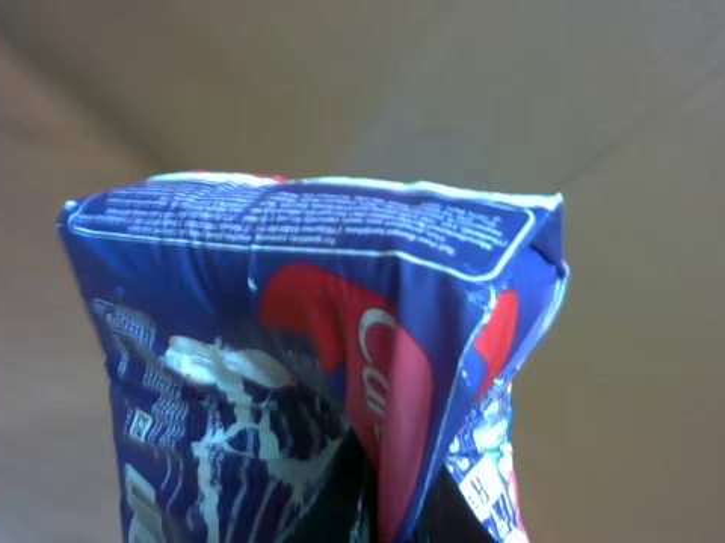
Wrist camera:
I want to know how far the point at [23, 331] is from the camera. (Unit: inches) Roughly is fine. 15 inches.
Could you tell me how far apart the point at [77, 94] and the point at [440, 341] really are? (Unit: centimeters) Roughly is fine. Close to 57 centimeters.
